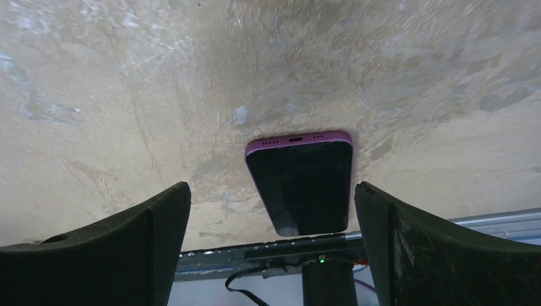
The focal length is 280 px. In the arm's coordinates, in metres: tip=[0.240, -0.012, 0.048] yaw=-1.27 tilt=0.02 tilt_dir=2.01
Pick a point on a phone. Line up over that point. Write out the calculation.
Phone: at (299, 164)
Going straight down, the gripper lands at: (274, 133)
Error right in the picture ≈ 0.017 m
Error up in the picture ≈ -0.023 m
Picture right, in the arm's axes = (cos(yaw), sin(yaw)) = (cos(-1.27), sin(-1.27)) = (0.296, -0.955)
Picture up, in the arm's axes = (-sin(yaw), cos(yaw)) = (0.955, 0.296)
Move = error right × picture right + error up × picture up = 0.017 × (0.296, -0.955) + (-0.023) × (0.955, 0.296) = (-0.017, -0.023) m
Target = tip + move = (0.240, -0.012) + (-0.017, -0.023) = (0.223, -0.035) m
Length of the move = √((-0.017)² + (-0.023)²) = 0.029 m
Lined up already (within 0.02 m)? 0.029 ≥ 0.02, so no
